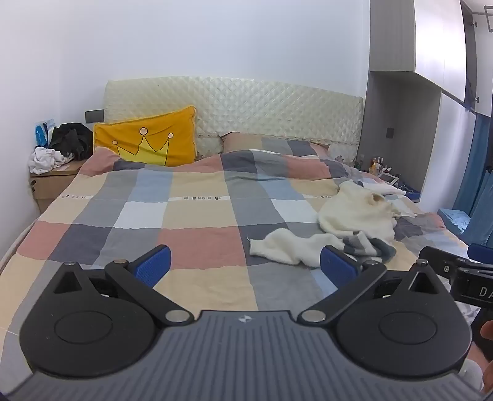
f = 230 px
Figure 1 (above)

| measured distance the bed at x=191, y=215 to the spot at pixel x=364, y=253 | 563 millimeters. |
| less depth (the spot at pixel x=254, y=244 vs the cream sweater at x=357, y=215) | The spot at pixel x=254, y=244. |
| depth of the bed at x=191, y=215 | 772 millimeters. |
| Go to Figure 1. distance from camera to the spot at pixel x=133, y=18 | 1120 millimeters. |
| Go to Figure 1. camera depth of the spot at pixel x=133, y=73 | 1284 millimeters. |
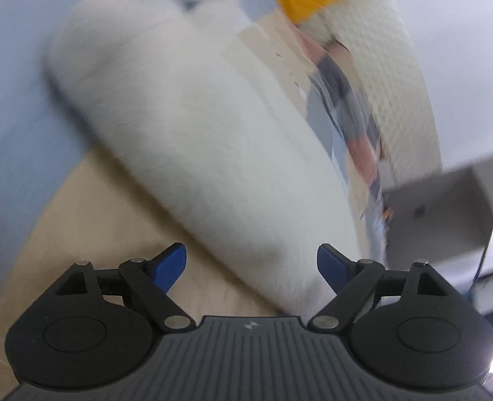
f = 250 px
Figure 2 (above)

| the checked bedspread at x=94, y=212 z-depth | 131 millimeters. |
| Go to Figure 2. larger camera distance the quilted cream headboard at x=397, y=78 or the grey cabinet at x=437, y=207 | The grey cabinet. |
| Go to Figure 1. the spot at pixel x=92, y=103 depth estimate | 1306 millimeters. |
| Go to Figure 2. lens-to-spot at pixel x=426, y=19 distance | 773 millimeters. |
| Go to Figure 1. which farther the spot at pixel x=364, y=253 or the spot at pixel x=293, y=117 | The spot at pixel x=293, y=117. |
